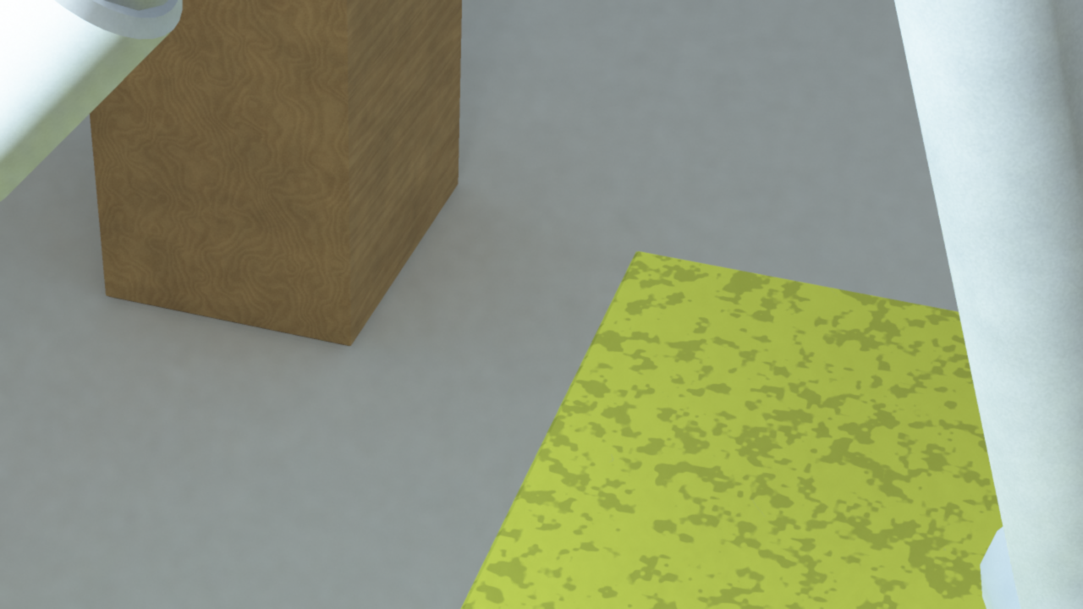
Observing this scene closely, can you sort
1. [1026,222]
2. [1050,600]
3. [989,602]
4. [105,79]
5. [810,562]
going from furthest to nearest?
[810,562] > [989,602] > [1050,600] > [1026,222] > [105,79]

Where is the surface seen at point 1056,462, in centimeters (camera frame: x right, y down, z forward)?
(12.6, 3.9, 51.2)

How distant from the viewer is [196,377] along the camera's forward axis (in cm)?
244.1

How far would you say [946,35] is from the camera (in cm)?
44.9

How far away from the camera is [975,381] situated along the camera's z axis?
1.696ft

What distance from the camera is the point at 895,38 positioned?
3.261 meters

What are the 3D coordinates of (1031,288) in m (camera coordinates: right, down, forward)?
(0.113, -0.004, 0.482)

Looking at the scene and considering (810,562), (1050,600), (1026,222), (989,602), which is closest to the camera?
(1026,222)

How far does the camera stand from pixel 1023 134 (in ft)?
1.502

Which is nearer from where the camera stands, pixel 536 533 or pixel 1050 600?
pixel 1050 600

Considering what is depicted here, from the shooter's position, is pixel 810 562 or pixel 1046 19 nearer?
pixel 1046 19

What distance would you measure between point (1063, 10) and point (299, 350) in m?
2.091

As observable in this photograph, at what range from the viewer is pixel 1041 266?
1.568ft

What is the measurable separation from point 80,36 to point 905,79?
282.4 cm

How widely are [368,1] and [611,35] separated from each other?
96.0cm

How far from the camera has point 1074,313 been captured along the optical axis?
19.12 inches

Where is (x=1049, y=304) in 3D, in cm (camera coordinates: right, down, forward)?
(11.7, 0.0, 48.4)

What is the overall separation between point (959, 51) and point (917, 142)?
8.462 feet

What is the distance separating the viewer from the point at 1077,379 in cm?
49.6

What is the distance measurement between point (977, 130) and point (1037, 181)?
18 mm

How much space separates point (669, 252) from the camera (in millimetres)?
2711
